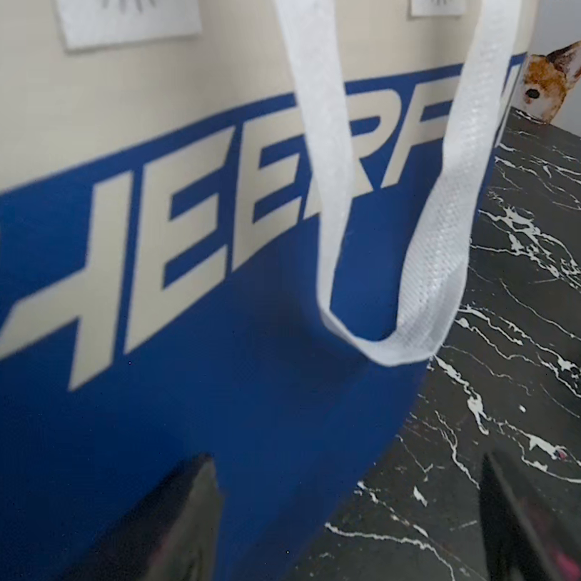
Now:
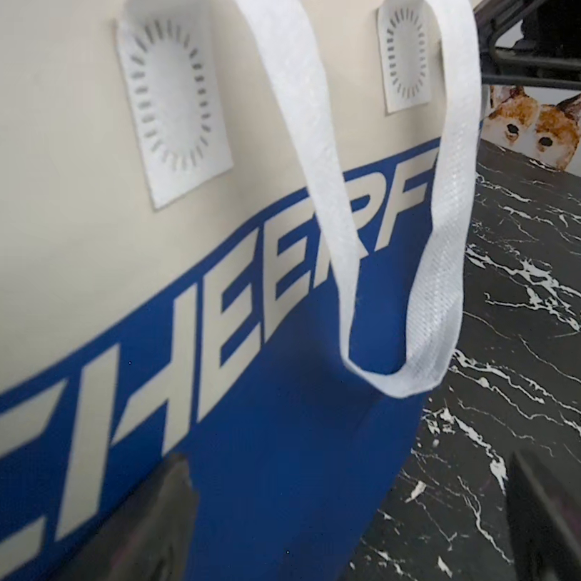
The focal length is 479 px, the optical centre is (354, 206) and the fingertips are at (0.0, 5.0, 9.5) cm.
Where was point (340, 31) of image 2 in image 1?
out of view
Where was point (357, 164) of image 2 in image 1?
[367, 75]
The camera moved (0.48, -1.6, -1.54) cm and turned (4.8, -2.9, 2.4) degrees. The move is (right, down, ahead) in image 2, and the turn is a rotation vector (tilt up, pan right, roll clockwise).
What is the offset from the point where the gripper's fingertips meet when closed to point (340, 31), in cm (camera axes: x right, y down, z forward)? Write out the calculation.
Match in image 1: out of view, so can't triangulate
Depth ≈ 12.0 cm
Right of the camera ≈ -0.4 cm
Down from the camera ≈ -4.1 cm
Offset = (right, down, depth) - fingertips = (-0.4, -4.1, 12.0) - (0.0, 5.0, 9.5) = (-0.4, -9.1, 2.5) cm
Between the fingers? no
